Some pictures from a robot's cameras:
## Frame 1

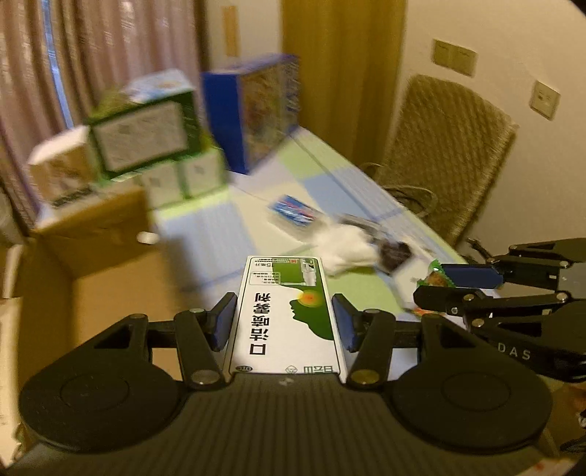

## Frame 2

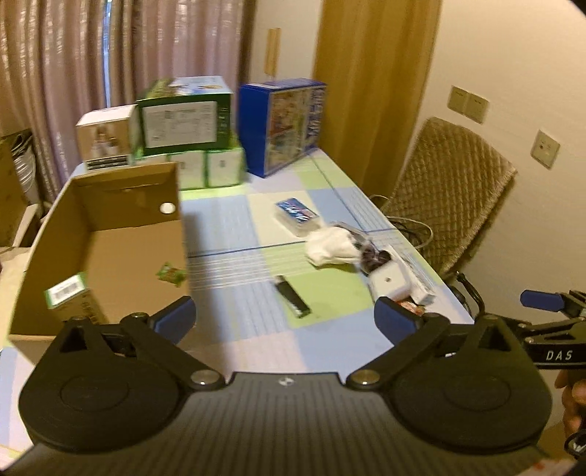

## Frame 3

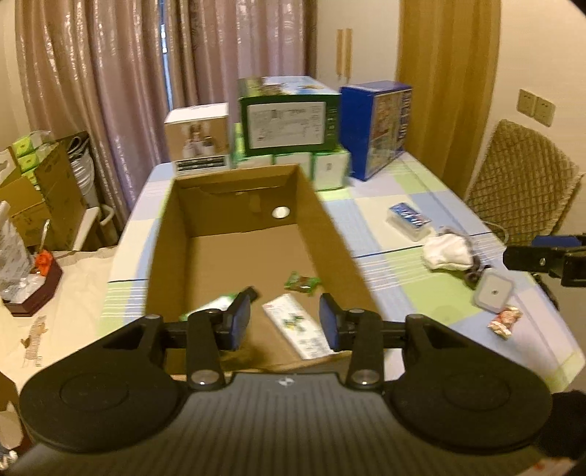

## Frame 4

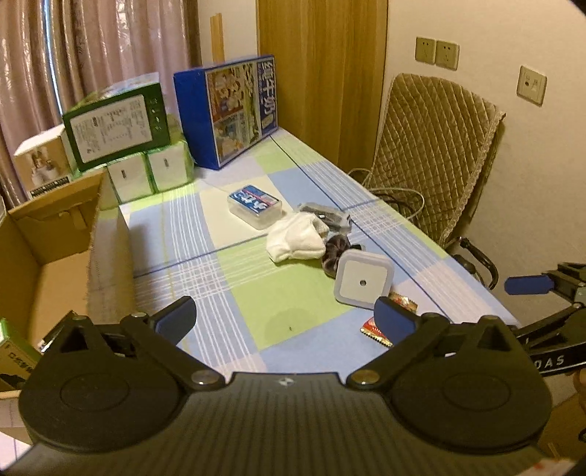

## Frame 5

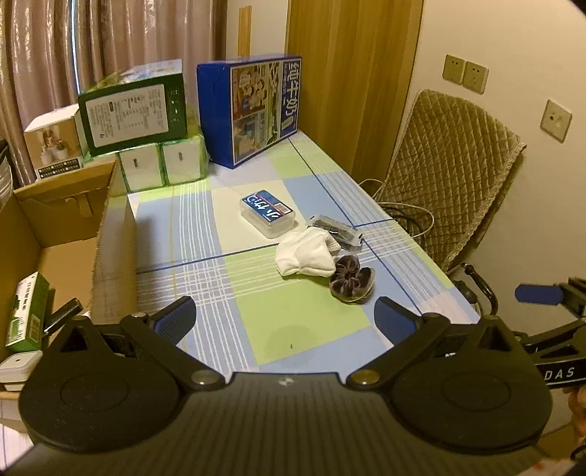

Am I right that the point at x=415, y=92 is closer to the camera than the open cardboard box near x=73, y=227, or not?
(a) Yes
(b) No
b
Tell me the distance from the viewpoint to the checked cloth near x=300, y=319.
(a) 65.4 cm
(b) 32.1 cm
b
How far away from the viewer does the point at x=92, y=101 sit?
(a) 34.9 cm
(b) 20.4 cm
a
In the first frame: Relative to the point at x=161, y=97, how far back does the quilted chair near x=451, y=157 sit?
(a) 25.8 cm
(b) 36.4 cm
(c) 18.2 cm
b
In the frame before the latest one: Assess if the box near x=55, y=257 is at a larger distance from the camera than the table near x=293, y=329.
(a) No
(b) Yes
b
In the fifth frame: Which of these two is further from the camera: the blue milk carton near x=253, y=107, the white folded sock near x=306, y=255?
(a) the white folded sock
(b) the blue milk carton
b
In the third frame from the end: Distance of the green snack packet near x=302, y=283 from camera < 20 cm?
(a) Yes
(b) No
b
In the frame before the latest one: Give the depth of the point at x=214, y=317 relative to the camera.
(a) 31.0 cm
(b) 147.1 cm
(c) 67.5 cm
a
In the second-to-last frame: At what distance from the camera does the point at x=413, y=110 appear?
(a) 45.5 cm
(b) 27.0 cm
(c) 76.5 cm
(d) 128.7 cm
c
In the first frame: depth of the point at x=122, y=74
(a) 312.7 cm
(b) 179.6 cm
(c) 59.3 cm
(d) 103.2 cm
d
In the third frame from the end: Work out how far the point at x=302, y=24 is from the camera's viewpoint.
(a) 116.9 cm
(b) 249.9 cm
a
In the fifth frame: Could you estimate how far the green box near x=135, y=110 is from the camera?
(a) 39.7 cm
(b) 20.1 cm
a
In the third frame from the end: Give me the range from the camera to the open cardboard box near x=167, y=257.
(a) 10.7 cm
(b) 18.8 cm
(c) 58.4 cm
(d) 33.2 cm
d
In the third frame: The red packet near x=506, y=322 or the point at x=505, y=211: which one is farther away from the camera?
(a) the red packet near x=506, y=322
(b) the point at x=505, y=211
b
